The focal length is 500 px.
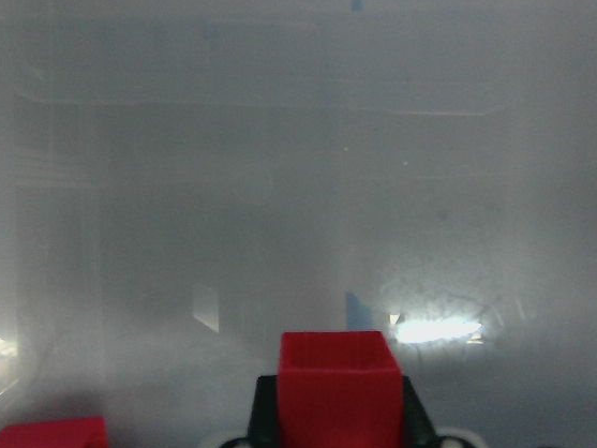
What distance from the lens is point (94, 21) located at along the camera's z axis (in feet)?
0.58

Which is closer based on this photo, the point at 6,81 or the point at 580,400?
the point at 6,81

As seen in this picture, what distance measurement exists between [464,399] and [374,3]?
0.16m

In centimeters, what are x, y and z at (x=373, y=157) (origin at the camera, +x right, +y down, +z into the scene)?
(2.8, -2.5, 18.7)

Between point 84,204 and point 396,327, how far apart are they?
4.99 inches

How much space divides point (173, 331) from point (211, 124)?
79 mm

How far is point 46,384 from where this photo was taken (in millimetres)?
188

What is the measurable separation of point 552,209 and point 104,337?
0.587 feet

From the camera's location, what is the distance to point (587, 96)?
189 millimetres

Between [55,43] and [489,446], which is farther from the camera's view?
[489,446]

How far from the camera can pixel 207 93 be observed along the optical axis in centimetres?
18.2

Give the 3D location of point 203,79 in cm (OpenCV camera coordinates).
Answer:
(-3.5, -5.3, 18.1)

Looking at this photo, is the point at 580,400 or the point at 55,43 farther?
the point at 580,400

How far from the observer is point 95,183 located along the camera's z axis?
0.18m

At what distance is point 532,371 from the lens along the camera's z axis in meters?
0.20

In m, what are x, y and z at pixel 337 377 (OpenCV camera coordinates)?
(0.010, 0.040, 0.130)

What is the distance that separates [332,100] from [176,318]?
101mm

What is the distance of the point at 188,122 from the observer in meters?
0.18

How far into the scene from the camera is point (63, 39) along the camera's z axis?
0.582 ft

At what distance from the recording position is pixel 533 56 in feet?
0.61

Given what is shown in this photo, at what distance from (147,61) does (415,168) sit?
0.349 feet
